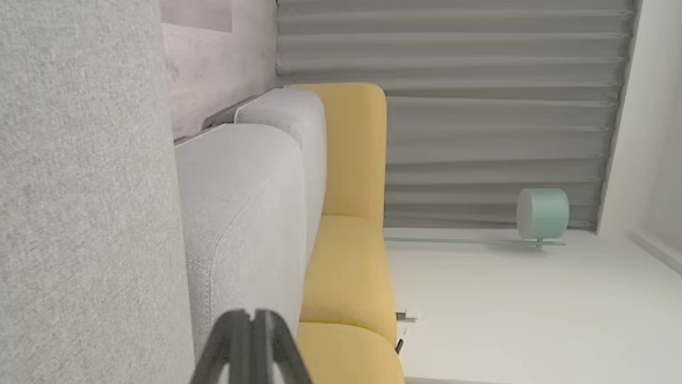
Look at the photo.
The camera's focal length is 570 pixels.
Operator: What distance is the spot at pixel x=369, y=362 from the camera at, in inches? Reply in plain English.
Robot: The z-distance from the camera to the spot at pixel x=369, y=362 is 61 in.
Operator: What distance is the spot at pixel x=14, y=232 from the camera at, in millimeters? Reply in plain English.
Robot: From where the picture was taken, the spot at pixel x=14, y=232 is about 163 mm away.
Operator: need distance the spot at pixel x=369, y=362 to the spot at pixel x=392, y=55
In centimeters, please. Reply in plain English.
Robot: The 3D distance between the spot at pixel x=369, y=362 and the spot at pixel x=392, y=55 comes to 249 cm.
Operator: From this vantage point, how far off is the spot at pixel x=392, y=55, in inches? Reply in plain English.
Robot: The distance from the camera to the spot at pixel x=392, y=55 is 145 in.
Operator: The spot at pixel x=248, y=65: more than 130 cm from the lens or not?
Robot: yes
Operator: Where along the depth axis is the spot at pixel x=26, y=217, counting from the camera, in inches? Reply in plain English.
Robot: The spot at pixel x=26, y=217 has a depth from the camera of 7 in.
